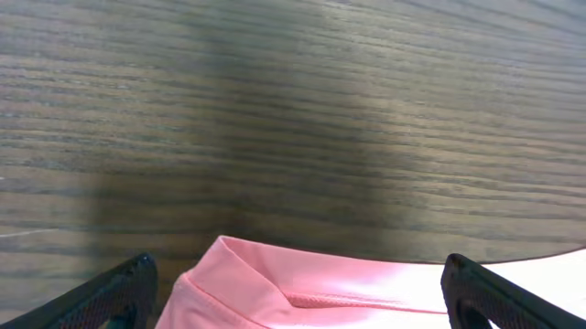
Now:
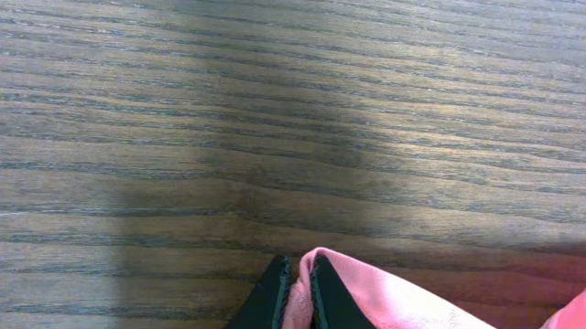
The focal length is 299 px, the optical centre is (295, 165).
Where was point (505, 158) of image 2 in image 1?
[442, 187]
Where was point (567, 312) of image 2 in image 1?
hidden
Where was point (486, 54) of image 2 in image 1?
[426, 104]
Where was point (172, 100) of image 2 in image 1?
[175, 142]
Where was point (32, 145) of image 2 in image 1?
[62, 177]
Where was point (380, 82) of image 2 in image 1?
[341, 127]
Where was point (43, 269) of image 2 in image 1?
[67, 277]
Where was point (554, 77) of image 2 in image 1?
[480, 122]
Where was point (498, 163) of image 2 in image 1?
[436, 191]
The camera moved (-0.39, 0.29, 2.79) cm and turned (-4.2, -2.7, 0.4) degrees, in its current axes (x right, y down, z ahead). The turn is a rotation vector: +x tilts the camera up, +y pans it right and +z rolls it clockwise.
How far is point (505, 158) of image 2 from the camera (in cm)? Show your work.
In image 1: (442, 187)
Lens distortion: small
With the camera's turn undone = (442, 187) rotated by (4.2, 2.7, -0.4) degrees = (460, 164)
Parallax in x = 460 - 505 = -45 px
Pixels from centre = 460 - 295 = 165 px
Depth = (focal length × move right - pixels from centre × move ahead) / parallax = (299 × (-0.39) - 165 × 2.79) / (-45) = (-116.61 - 460.35) / (-45) = -576.96 / (-45) = 12.8 cm
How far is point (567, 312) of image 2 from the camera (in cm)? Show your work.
In image 1: hidden, so can't triangulate
Depth by eye ≈ 11.4 cm
